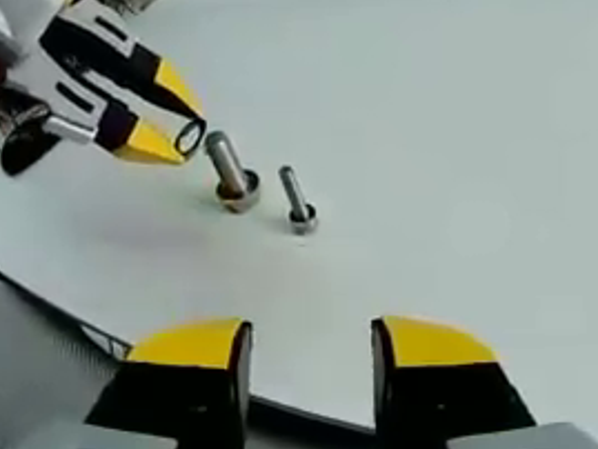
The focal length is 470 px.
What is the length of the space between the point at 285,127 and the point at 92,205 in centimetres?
20.5

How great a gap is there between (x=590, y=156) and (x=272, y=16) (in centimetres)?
45.2

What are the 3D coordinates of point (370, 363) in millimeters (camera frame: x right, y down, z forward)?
(42, 86, 276)

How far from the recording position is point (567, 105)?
0.356 metres

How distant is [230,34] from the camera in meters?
0.591

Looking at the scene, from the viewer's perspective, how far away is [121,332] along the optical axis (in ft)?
1.087

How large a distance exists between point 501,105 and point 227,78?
303 millimetres

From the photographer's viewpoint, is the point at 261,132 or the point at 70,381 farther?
the point at 261,132

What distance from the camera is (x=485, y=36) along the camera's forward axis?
17.65 inches

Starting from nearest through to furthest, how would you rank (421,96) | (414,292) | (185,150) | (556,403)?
(556,403) → (414,292) → (185,150) → (421,96)

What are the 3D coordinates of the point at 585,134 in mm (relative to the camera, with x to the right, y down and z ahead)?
(237, -62, 333)

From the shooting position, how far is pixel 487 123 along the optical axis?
0.372 metres

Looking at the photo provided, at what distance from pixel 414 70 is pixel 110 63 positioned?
297 millimetres

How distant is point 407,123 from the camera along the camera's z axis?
0.397m

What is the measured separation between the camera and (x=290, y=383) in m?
0.281

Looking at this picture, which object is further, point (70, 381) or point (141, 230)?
point (141, 230)

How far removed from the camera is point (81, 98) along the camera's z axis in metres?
0.248
